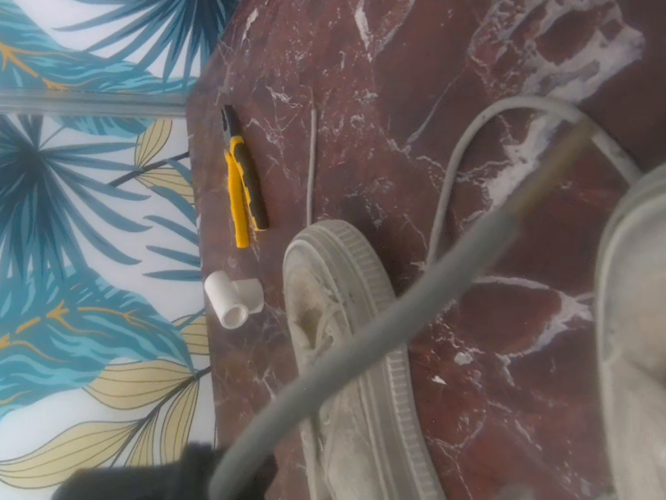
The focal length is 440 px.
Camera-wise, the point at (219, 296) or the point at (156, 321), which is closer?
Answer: The point at (219, 296)
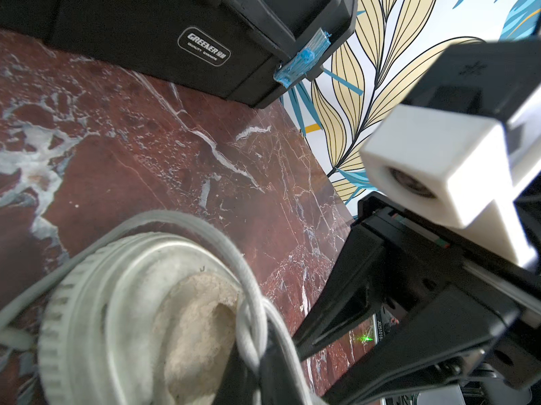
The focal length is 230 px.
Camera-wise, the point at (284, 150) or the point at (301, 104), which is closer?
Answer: The point at (284, 150)
